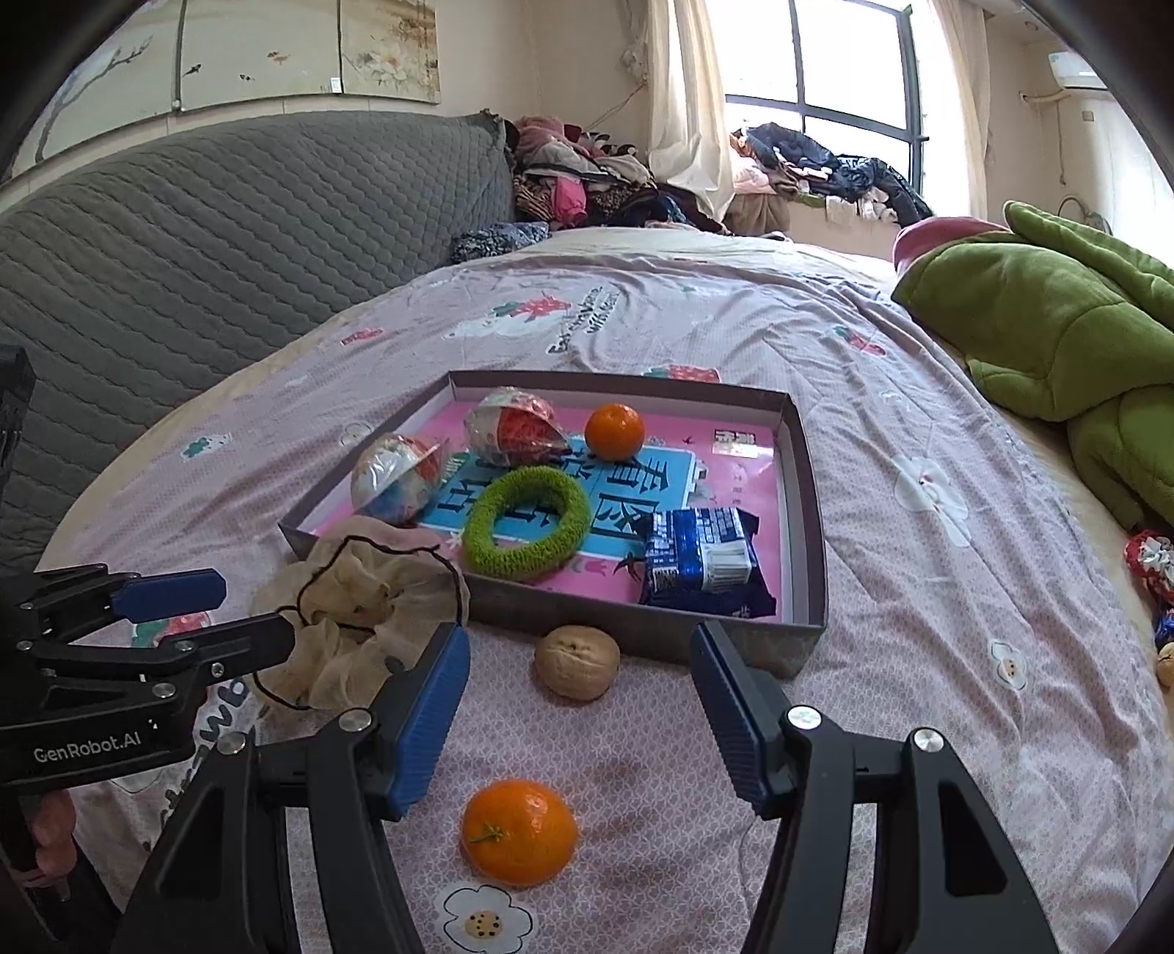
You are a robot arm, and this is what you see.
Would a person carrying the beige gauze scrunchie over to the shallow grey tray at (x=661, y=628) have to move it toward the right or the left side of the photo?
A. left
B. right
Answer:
B.
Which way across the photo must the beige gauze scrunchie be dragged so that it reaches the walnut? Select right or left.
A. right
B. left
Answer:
A.
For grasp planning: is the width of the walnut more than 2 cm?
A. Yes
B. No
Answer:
A.
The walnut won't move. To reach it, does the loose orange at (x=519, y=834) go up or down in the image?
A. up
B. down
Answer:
A.
